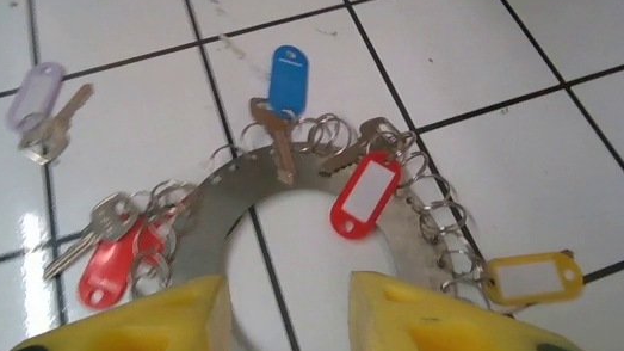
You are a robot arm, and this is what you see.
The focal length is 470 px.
After a horizontal flip of the picture, which one should I tell a viewer is the leftmost, the yellow tag at pixel (547, 277) or the blue-tagged key at pixel (289, 71)?
the yellow tag
Going from the top of the image toward the bottom, which do you get to later: the yellow tag at pixel (547, 277) or the blue-tagged key at pixel (289, 71)?
the yellow tag
To centre the yellow tag at pixel (547, 277) by trimming the frame, which side should I trim, right or left?
left
